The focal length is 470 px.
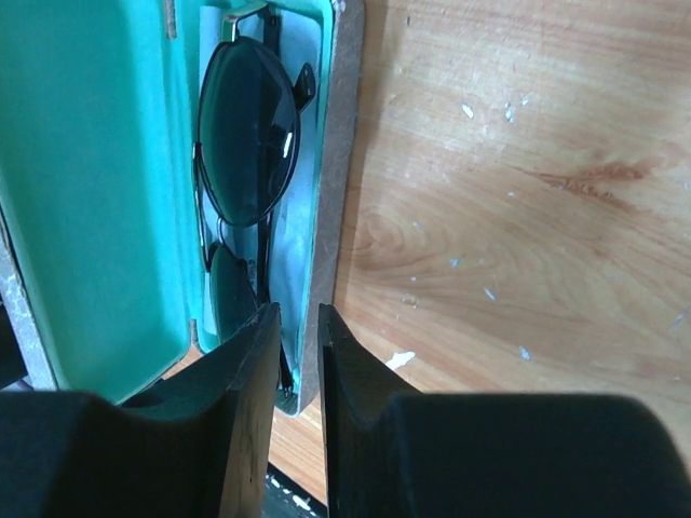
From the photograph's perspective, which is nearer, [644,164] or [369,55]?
[644,164]

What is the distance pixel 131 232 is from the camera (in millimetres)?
179

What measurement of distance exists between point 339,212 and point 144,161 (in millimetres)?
79

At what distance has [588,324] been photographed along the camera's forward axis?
0.13 metres

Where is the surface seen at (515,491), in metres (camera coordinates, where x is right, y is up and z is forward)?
(0.011, -0.015, 0.030)

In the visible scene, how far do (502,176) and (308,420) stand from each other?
149 mm

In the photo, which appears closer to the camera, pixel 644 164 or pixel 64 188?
pixel 644 164

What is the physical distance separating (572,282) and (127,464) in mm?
120

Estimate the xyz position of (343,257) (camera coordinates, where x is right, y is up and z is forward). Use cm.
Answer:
(-0.1, 0.1, 16.9)

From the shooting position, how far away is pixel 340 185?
0.15 metres

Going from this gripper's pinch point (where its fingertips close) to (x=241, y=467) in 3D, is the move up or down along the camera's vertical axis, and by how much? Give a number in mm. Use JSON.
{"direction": "down", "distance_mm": 18}

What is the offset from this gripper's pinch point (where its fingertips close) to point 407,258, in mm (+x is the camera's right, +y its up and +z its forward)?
(36, 19, 6)

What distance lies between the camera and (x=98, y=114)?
15.0 cm

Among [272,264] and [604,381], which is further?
[272,264]

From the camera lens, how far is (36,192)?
0.455 ft

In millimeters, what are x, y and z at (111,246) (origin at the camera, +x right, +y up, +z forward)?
(-90, 5, 173)

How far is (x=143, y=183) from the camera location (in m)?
0.18

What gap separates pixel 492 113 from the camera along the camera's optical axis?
0.12m

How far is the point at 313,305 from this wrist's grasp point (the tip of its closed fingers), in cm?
1.9

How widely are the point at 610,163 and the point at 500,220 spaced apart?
3.0cm

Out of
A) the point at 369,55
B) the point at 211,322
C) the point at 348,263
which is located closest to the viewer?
the point at 369,55

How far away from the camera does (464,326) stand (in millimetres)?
153

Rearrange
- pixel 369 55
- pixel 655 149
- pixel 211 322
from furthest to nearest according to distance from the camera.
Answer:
1. pixel 211 322
2. pixel 369 55
3. pixel 655 149

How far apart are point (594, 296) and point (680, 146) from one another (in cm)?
4.2

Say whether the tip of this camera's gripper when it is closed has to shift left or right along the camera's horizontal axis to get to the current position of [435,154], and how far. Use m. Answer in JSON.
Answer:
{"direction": "right", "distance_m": 0.041}

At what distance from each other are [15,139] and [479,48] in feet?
0.43

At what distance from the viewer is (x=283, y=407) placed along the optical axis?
19.7 centimetres
